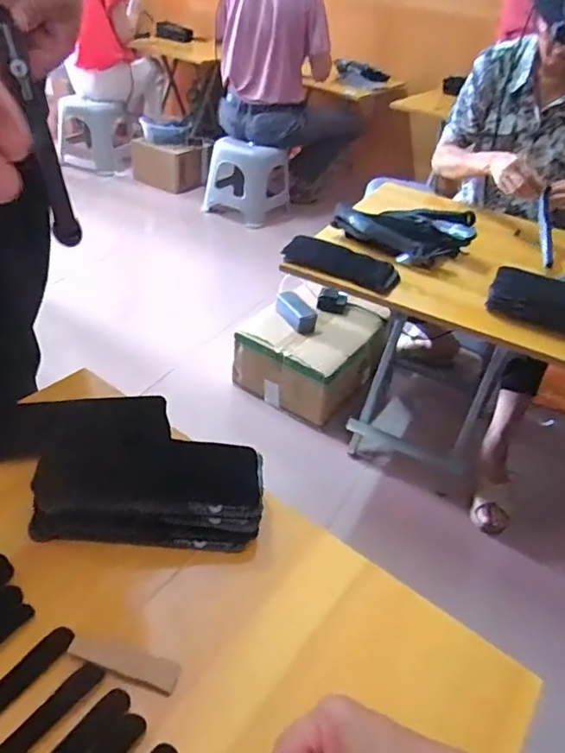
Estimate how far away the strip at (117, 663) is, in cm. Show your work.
Edges: (72, 641), (177, 682)
True size ≈ 8.8 cm
Size in the image = sqrt((177 - 72)^2 + (682 - 641)^2) = 113 px
Focal length ≈ 550 px
Distance = focal length * true size / size in the image = 550 * 8.8 / 113 = 42.8 cm
